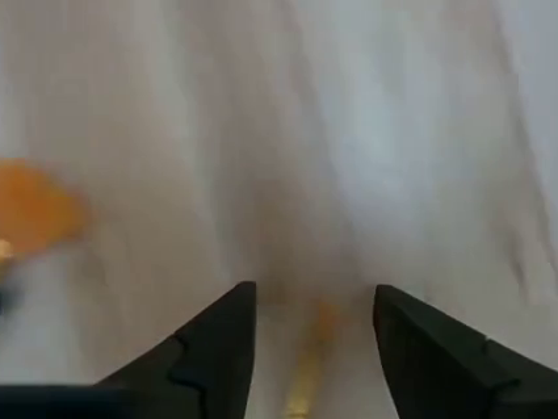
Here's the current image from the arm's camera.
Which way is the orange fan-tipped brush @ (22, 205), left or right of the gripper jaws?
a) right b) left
b

